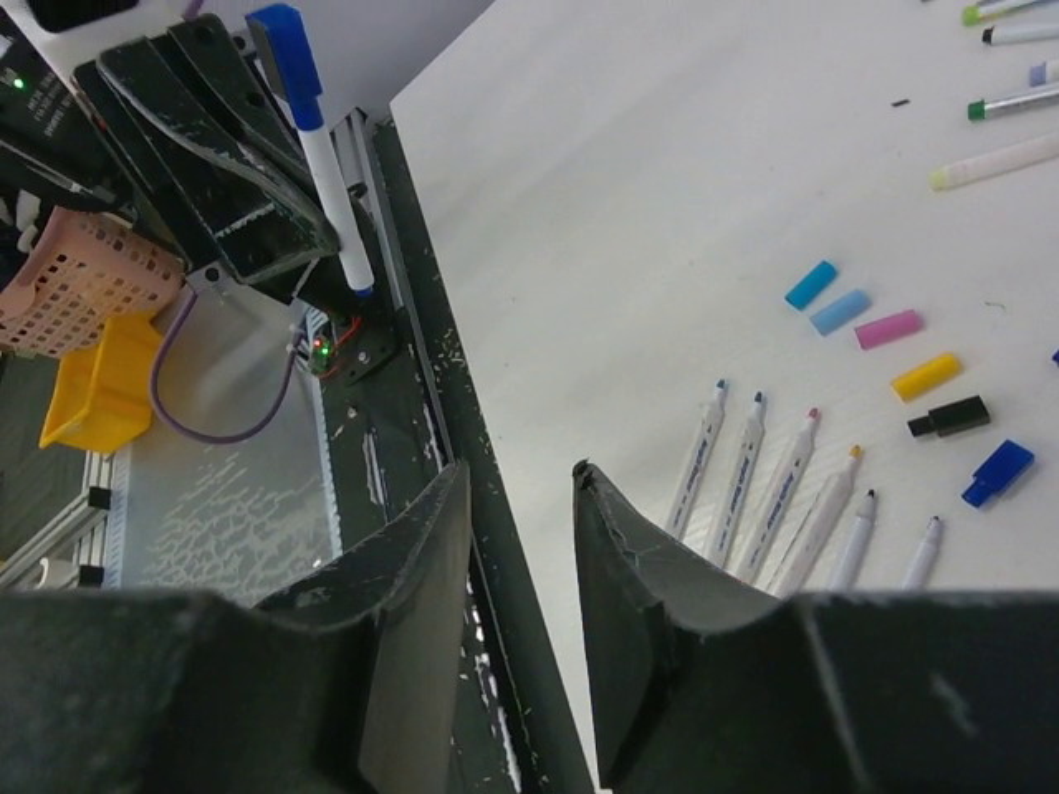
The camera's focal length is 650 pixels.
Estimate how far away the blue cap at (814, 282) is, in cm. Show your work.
True span: about 3.1 cm
Edge pixels: (792, 305), (832, 265)
Apparent span = sqrt((832 - 792)^2 + (305 - 265)^2) = 57 px
Depth = focal length * true span / apparent span = 650 * 3.1 / 57 = 35.4 cm
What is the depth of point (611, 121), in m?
0.536
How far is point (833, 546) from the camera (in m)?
0.329
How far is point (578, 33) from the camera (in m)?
0.606
